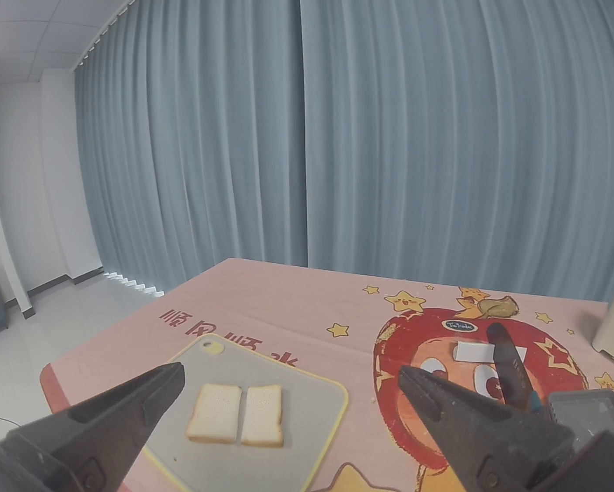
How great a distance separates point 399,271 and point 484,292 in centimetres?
58.1

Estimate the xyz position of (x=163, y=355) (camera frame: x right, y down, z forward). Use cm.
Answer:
(-23.0, 17.5, 30.1)

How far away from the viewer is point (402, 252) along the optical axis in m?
0.998

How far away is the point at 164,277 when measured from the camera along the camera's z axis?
1831mm

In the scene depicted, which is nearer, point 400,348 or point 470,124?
point 400,348

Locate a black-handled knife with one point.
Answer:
(505, 361)

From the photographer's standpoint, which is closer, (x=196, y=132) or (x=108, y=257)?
(x=196, y=132)

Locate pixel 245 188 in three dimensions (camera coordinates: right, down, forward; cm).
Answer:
(-33.9, -32.2, 122.3)

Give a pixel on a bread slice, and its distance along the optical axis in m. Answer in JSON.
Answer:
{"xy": [232, 414], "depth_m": 0.206}

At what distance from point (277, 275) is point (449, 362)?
42.9 cm

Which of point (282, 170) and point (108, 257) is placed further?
point (108, 257)

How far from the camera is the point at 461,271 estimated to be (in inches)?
36.09

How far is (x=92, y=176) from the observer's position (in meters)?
1.886

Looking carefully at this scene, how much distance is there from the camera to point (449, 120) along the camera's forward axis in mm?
767

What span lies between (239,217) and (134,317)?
0.953 m

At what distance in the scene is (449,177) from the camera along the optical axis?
835mm

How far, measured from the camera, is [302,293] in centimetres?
49.3

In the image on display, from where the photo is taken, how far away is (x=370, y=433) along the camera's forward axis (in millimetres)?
195

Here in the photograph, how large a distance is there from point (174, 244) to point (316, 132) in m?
1.367
